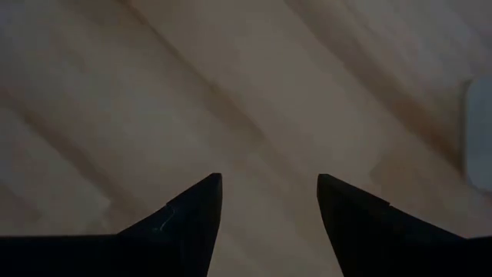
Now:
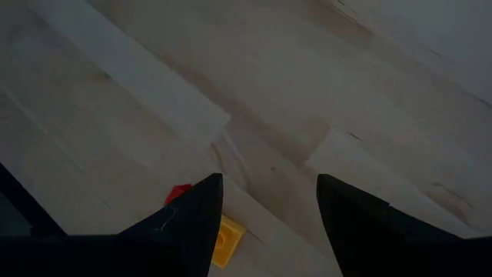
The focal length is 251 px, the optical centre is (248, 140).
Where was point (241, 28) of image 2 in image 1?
[132, 103]
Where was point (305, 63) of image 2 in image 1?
[196, 153]
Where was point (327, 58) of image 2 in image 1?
[218, 151]
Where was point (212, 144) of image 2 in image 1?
[86, 228]
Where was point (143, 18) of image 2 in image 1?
[4, 61]
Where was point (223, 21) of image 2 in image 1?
[112, 89]
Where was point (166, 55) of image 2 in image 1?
[35, 116]
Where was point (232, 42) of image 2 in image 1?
[120, 117]
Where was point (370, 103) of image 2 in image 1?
[250, 201]
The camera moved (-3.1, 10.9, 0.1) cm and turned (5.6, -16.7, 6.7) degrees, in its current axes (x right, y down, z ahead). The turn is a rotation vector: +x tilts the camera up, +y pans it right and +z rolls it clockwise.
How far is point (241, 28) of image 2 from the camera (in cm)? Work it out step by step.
In image 1: (132, 103)
Lens distortion: small
With the camera's turn undone = (132, 103) rotated by (-5.6, 16.7, -6.7) degrees = (211, 138)
Shift in y = 138 − 28 = 110 px
Pixels from centre = 138 − 140 = -2 px
Depth = (focal length × move down − pixels from centre × move ahead) ÷ shift = (251 × 10.9 − (-2) × 0.1) ÷ 110 = (2735.9 − (-0.2)) ÷ 110 = 2736.1 ÷ 110 = 24.9 cm
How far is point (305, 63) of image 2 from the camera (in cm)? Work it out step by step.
In image 1: (196, 153)
Lens distortion: small
With the camera's turn undone = (196, 153) rotated by (-5.6, 16.7, -6.7) degrees = (273, 179)
Shift in y = 179 − 63 = 116 px
Pixels from centre = 179 − 140 = 39 px
Depth = (focal length × move down − pixels from centre × move ahead) ÷ shift = (251 × 10.9 − 39 × 0.1) ÷ 116 = (2735.9 − 3.9) ÷ 116 = 2732 ÷ 116 = 23.6 cm
